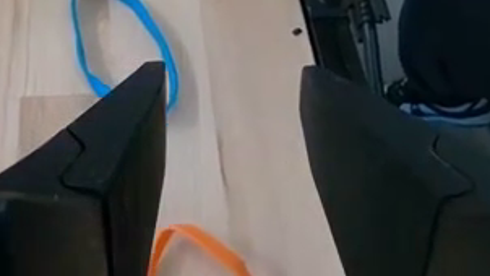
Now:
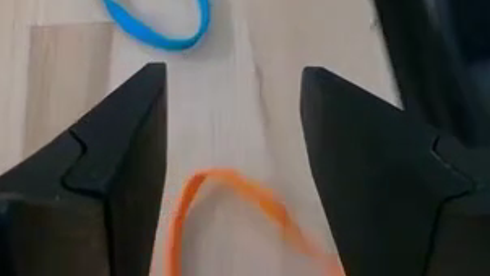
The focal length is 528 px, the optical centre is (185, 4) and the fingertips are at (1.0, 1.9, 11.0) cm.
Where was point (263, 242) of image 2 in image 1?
out of view
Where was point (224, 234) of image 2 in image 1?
out of view
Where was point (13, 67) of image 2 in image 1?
[5, 135]
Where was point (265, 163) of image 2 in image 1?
[225, 221]
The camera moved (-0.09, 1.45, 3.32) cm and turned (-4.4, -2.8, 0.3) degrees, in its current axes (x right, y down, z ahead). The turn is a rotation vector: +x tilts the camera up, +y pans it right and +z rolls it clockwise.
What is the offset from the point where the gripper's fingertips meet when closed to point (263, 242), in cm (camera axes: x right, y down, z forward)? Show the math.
Same point in image 1: out of view, so can't triangulate
Depth ≈ 16.7 cm
Right of the camera = (x − centre x) × depth ÷ focal length = (263 − 185) × 16.7 ÷ 528 = 2.5 cm
Down from the camera = (y − centre y) × depth ÷ focal length = (242 − 4) × 16.7 ÷ 528 = 7.5 cm
From the fingertips = (right, down, depth) − fingertips = (2.5, 7.5, 16.7) − (1.0, 1.9, 11.0) = (1.5, 5.6, 5.7) cm
Between the fingers? no
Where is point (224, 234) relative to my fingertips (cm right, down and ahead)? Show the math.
Same point in image 1: out of view, so can't triangulate
Depth ≈ 16.8 cm
Right of the camera = (x − centre x) × depth ÷ focal length = (224 − 185) × 16.8 ÷ 528 = 1.2 cm
Down from the camera = (y − centre y) × depth ÷ focal length = (234 − 4) × 16.8 ÷ 528 = 7.3 cm
From the fingertips = (right, down, depth) − fingertips = (1.2, 7.3, 16.8) − (1.0, 1.9, 11.0) = (0.2, 5.4, 5.8) cm
Between the fingers? no
